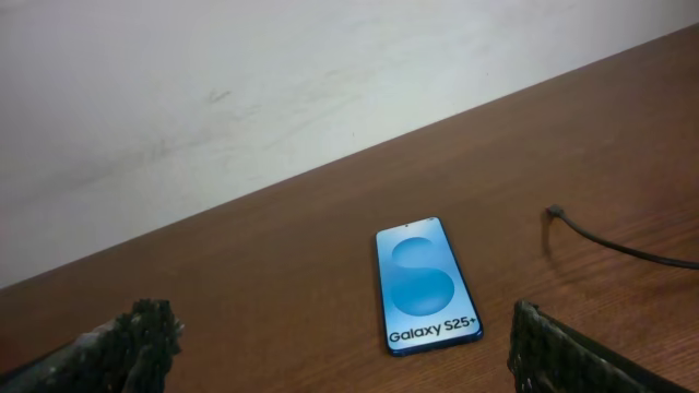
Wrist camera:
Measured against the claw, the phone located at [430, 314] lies right.
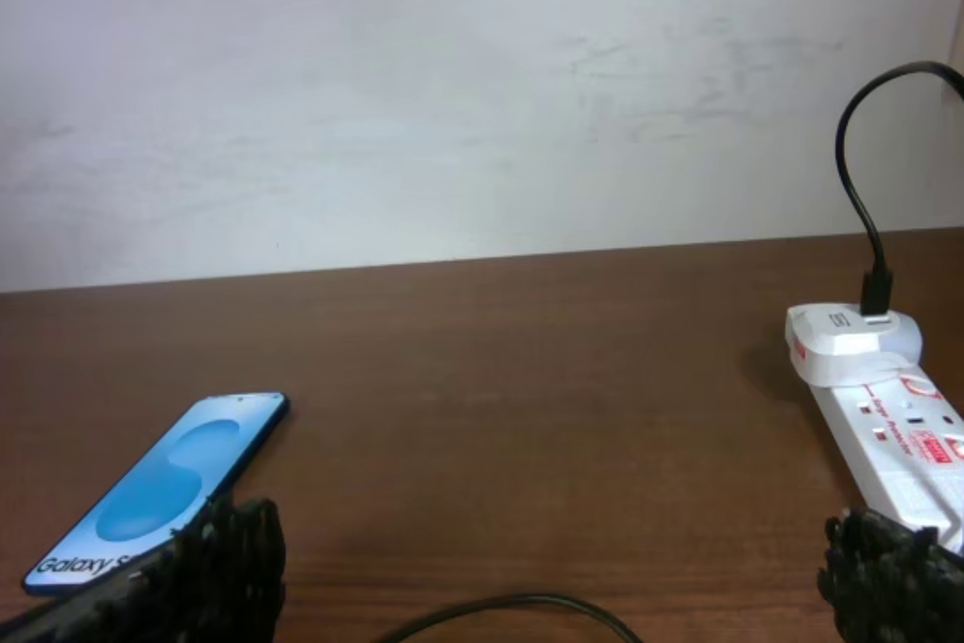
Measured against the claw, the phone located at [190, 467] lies left.
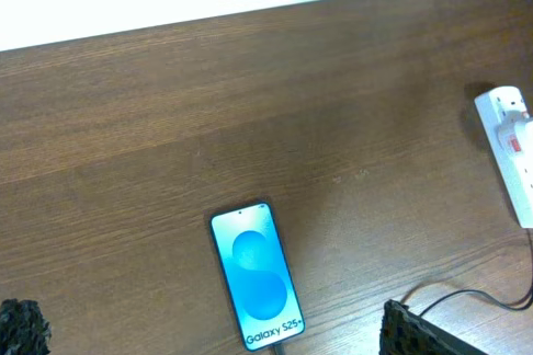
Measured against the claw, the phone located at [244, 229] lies right.
